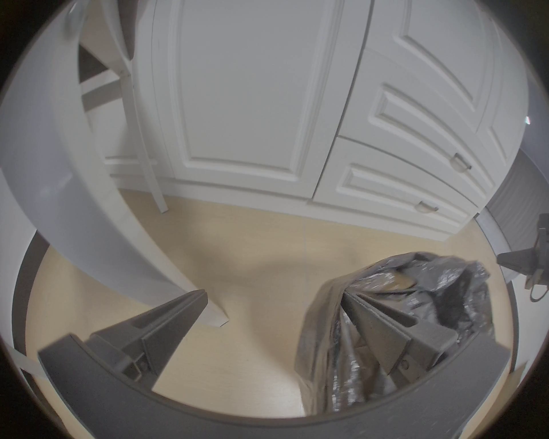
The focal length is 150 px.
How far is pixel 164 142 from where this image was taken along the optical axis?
298 mm

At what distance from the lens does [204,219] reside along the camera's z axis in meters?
0.411

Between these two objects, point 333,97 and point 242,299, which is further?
point 242,299

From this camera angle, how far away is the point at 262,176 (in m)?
0.357

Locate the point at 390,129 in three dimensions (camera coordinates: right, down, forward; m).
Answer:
(0.244, -0.189, 0.229)

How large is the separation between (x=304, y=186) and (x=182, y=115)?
33.3 cm

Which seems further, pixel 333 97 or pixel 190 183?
pixel 190 183

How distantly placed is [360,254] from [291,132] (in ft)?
1.245

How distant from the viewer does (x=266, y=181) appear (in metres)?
0.368

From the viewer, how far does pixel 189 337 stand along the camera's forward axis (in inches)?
8.36

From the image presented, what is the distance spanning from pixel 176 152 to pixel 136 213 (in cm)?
26.3

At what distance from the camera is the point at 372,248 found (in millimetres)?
417

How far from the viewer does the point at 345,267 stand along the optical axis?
1.196ft

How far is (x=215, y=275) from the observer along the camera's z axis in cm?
31.1

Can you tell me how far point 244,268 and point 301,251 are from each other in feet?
0.506

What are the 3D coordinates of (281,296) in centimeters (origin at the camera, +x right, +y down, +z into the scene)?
(1.8, 16.6, 29.9)

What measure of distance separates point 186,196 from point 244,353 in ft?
1.525

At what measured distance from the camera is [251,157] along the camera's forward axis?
0.325 metres

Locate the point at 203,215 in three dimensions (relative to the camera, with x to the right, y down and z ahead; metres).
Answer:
(-0.210, -0.014, 0.420)

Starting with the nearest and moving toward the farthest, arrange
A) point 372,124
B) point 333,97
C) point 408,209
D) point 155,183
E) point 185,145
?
point 333,97, point 372,124, point 185,145, point 155,183, point 408,209

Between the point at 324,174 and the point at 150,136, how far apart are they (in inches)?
17.99

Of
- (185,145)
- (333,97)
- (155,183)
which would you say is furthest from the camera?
(155,183)

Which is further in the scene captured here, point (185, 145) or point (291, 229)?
point (291, 229)
